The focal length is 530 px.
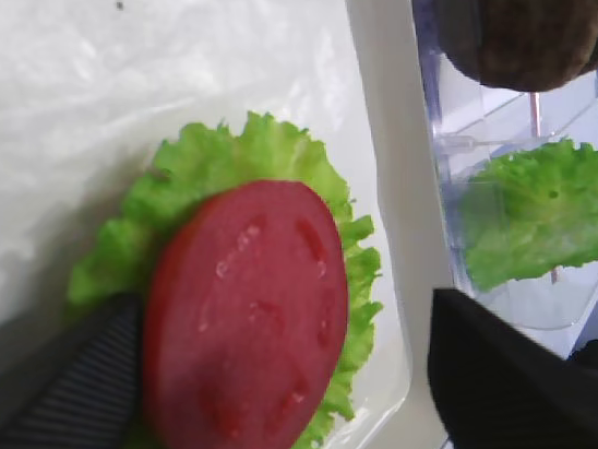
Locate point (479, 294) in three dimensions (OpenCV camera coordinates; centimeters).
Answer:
(10.7, 4.1, 32.3)

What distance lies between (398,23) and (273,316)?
137mm

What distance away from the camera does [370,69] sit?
0.23m

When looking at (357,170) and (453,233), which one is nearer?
(357,170)

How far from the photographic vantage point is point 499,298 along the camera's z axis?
1.031 feet

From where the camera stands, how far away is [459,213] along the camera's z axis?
0.983 ft

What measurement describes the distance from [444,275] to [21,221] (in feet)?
0.61

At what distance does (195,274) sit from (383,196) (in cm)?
13.4

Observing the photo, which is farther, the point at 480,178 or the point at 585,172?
the point at 480,178

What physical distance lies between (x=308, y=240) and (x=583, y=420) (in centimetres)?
10.2

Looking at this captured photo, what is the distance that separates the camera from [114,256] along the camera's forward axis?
0.12 m

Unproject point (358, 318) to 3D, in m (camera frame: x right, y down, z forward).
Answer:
(0.022, 0.035, 0.199)

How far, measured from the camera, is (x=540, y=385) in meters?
0.08

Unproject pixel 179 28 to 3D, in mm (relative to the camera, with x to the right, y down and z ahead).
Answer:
(-36, -60, 161)

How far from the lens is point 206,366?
0.445ft

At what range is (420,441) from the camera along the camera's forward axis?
0.828ft

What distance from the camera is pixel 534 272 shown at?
32.3 cm

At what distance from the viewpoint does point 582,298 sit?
31.5cm

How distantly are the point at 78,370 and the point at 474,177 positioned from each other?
0.25 meters

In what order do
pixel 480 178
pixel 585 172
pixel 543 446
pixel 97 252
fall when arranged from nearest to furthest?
pixel 543 446 → pixel 97 252 → pixel 585 172 → pixel 480 178

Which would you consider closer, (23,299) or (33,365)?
(33,365)

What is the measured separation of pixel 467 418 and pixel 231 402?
64 mm

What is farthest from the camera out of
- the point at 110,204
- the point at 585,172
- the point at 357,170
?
the point at 585,172
